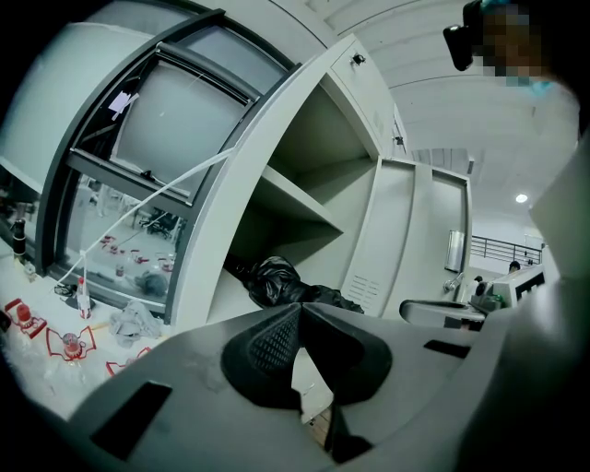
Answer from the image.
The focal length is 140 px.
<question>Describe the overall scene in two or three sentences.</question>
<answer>A fisheye view shows a grey gripper in front of an open, pale metal cabinet with a shiny black bundle lying inside. To the left is a dark-framed window above a white surface holding several red items and some crumpled clear plastic. A white ceiling and a railing can be seen on the right.</answer>
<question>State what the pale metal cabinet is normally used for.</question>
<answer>Storing belongings or supplies.</answer>
<question>If you measured straight from the point at (277, 281) to pixel (385, 267) with a ruler, what would you get?</question>
<answer>From the point at (277, 281) to pixel (385, 267) it is 0.221m.</answer>
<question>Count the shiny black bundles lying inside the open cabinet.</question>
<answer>There is one shiny black bundle in the cabinet.</answer>
<question>Need the closer of the point at (277, 281) and pixel (385, 267) to the camera.</question>
<answer>Of pixel (385, 267) and the point at (277, 281), the one nearer the lens is the point at (277, 281).</answer>
<question>So how far away from us is pixel (326, 281) in this picture?</question>
<answer>The camera sees pixel (326, 281) at a depth of 0.325m.</answer>
